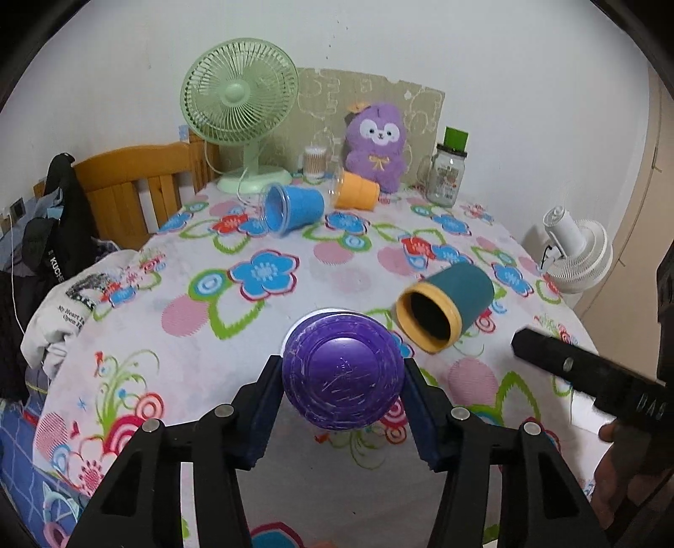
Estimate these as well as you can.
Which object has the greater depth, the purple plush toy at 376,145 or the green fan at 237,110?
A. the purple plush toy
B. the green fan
A

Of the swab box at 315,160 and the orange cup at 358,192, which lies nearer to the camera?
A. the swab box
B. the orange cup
B

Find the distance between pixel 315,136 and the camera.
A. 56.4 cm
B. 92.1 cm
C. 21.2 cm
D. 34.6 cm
A

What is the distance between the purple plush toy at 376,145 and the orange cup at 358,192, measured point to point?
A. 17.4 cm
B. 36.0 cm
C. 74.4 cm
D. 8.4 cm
A

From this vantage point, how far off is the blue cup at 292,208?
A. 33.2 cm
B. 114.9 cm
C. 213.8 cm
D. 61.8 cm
A

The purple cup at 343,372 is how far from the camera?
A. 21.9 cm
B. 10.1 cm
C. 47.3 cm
B

